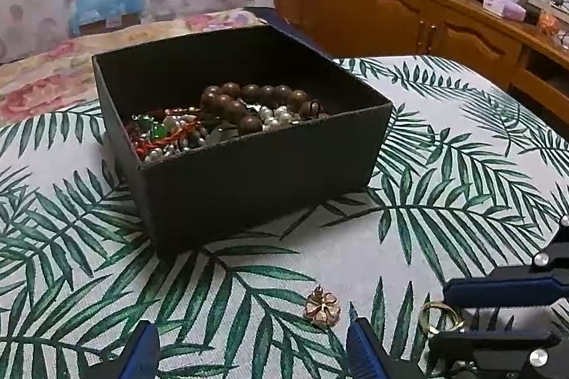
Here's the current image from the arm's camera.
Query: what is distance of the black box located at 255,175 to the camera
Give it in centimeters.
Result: ~16.3 cm.
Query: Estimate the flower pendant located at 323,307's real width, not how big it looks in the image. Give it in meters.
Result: ~0.017 m.
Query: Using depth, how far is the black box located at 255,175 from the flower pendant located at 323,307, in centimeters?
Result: ~6.3 cm.
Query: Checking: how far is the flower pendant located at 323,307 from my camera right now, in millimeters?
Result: ~158 mm.
